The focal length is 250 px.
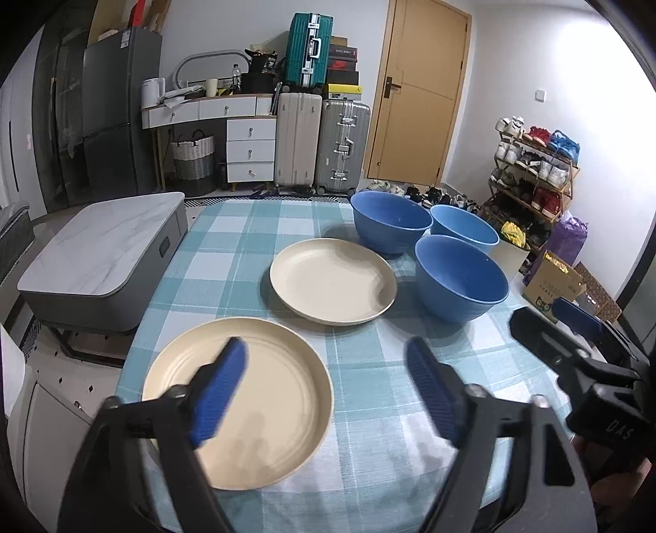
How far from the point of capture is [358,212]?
1.421ft

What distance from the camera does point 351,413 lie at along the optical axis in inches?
9.51

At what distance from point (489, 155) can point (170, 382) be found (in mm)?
2560

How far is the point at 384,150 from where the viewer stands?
2.185 m

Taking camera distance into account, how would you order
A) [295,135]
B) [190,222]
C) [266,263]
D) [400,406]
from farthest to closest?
[295,135], [190,222], [266,263], [400,406]

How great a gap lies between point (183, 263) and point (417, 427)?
1.429 ft

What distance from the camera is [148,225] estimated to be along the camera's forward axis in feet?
2.117

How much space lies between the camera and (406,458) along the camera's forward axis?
0.659 feet

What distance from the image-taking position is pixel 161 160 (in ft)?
4.802

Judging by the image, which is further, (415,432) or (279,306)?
(279,306)

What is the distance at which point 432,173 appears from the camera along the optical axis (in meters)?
2.427

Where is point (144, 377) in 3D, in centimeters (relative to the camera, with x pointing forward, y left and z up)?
(22.2, 21.6, -12.4)

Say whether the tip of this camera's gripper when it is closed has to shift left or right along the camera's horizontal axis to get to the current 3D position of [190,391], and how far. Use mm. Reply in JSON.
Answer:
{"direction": "left", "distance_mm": 47}

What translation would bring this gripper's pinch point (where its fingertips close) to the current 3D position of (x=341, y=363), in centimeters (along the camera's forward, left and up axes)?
(16.1, -1.9, -7.6)

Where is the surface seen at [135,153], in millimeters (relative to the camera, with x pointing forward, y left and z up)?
(1295, 1397, 876)

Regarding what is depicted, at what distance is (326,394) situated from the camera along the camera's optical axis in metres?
0.229

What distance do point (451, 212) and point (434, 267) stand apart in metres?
0.214

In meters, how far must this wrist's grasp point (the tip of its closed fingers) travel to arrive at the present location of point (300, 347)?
0.149

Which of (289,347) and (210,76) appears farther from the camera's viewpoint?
(210,76)

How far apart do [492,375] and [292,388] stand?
280 millimetres

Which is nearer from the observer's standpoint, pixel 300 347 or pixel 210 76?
pixel 300 347

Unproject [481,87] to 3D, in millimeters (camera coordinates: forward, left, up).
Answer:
(1616, -1532, 1827)

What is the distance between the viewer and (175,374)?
229 millimetres

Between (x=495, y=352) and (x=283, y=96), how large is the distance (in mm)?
1729

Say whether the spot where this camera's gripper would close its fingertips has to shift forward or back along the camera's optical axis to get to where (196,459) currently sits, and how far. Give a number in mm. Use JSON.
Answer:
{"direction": "back", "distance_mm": 84}

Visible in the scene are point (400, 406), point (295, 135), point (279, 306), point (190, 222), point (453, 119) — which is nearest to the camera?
point (400, 406)

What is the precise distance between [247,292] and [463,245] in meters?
0.369
